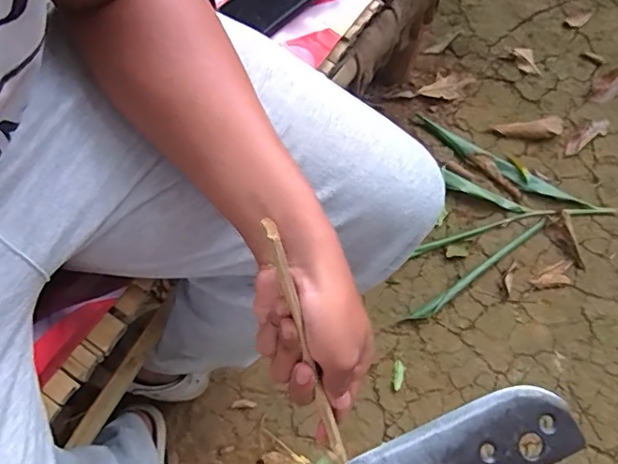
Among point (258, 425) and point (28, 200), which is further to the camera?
point (258, 425)

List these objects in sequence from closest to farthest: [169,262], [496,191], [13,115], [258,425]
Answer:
[13,115] → [169,262] → [258,425] → [496,191]

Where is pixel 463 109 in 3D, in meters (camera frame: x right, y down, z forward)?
(0.319, -0.252, 1.109)

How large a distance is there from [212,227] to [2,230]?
149 millimetres

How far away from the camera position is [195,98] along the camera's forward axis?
1.190 ft

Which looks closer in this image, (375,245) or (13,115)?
(13,115)

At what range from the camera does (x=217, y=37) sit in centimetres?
38.3

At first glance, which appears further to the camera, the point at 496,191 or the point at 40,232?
the point at 496,191

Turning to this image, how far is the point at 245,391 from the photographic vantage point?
0.908m

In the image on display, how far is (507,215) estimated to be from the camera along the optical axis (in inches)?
40.07

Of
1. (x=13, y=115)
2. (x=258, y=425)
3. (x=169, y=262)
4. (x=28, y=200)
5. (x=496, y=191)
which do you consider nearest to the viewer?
(x=13, y=115)

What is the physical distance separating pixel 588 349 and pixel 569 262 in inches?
6.35

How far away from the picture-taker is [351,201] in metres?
0.436

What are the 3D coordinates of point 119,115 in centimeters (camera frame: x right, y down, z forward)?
(-14.4, -8.7, 39.9)

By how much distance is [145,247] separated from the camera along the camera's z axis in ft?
1.408

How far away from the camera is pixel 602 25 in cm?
118.2

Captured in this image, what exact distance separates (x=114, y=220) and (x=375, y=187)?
211 millimetres

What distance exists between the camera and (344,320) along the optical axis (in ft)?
1.106

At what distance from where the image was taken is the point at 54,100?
1.262ft

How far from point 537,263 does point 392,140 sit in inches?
26.05

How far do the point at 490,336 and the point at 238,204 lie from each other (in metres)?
0.730

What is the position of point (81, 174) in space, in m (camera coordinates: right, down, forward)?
(-0.169, -0.042, 0.388)

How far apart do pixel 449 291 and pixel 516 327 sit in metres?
0.135
